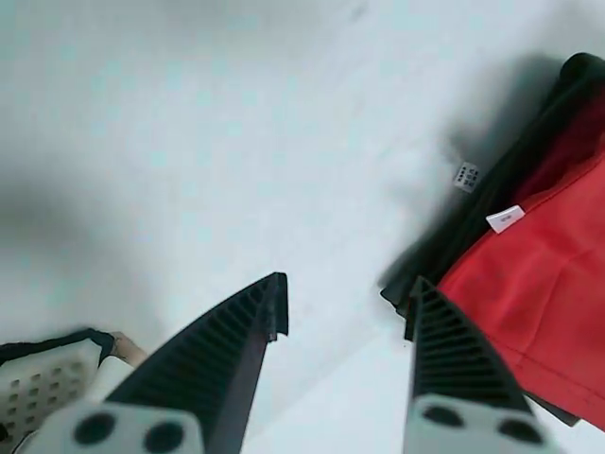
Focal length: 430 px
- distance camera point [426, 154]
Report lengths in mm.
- Around 225 millimeters
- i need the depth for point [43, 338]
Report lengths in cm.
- Around 22.7 centimeters
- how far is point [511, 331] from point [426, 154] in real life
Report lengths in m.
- Around 0.100 meters
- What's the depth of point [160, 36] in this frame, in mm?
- Around 195 millimeters
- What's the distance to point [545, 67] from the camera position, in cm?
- Around 22.0 centimeters
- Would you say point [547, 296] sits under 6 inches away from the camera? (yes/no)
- No
